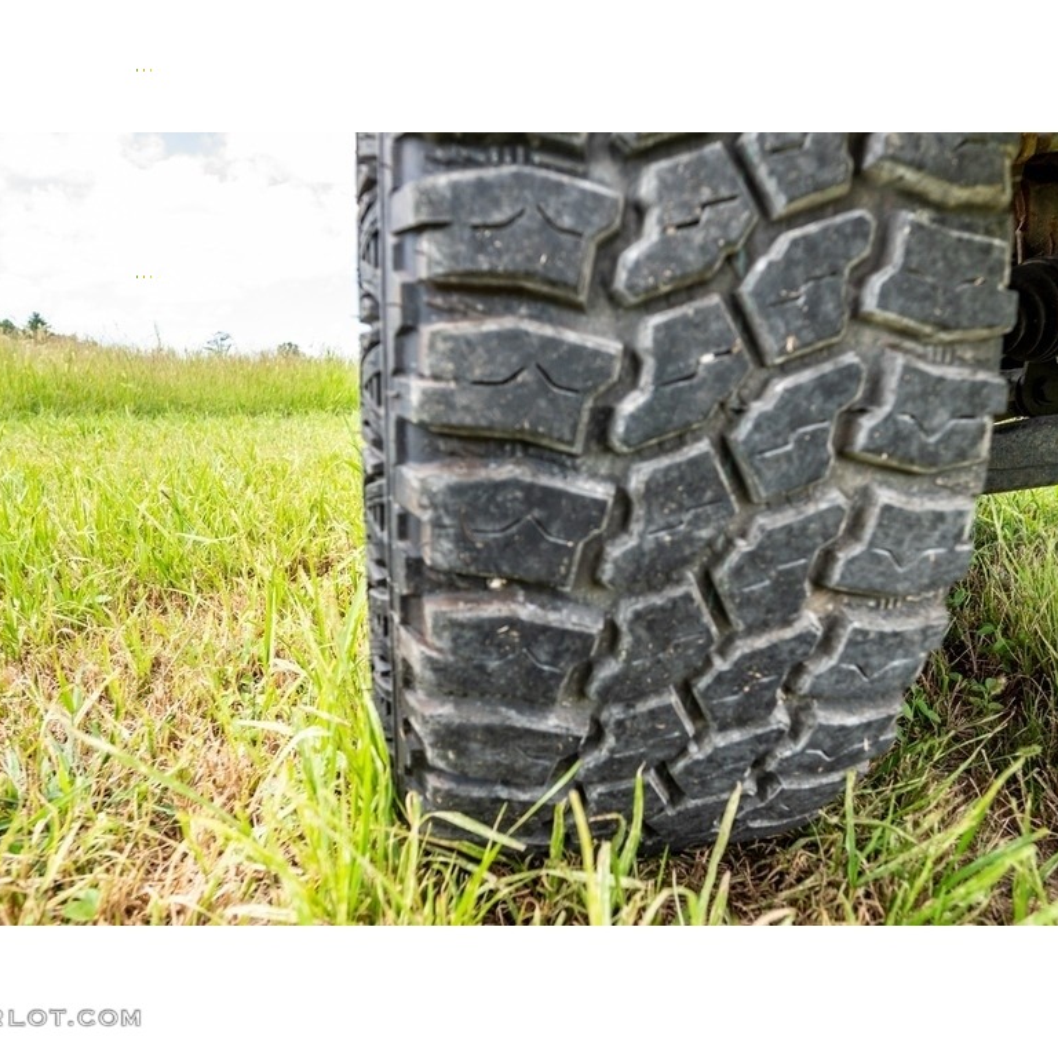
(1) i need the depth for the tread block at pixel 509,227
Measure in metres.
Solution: 0.377 metres
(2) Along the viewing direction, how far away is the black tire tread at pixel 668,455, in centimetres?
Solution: 41.0 centimetres
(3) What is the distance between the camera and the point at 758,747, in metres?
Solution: 0.483 metres
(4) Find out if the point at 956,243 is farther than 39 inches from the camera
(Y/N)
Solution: N
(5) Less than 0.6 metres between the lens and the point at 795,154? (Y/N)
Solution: Y
